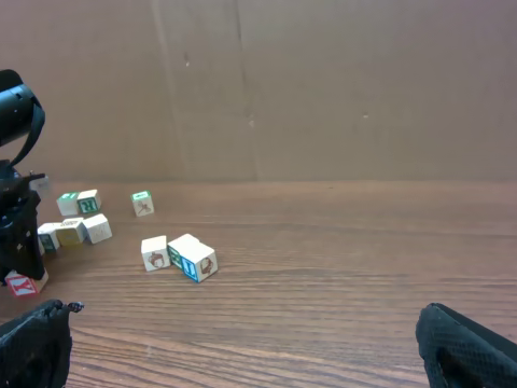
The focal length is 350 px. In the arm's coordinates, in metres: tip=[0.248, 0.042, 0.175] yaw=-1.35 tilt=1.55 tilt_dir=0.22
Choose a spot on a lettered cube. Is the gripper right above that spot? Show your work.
Lettered cube: at (24, 286)
Where the gripper would land: below the picture
Gap right in the picture ≈ -0.293 m
Gap up in the picture ≈ 0.252 m
Picture right, in the arm's axes = (cos(yaw), sin(yaw)) = (cos(-1.35), sin(-1.35)) = (0.219, -0.976)
Picture up, in the arm's axes = (-sin(yaw), cos(yaw)) = (0.976, 0.219)
Move = gap right · picture right + gap up · picture up = -0.293 · (0.219, -0.976) + 0.252 · (0.976, 0.219) = (0.182, 0.341) m
Target = tip + move = (0.248, 0.042) + (0.182, 0.341) = (0.430, 0.383) m
Distance to move = √(0.182² + 0.341²) = 0.387 m
Lined up (within 0.02 m)? 0.387 ≥ 0.02, so no
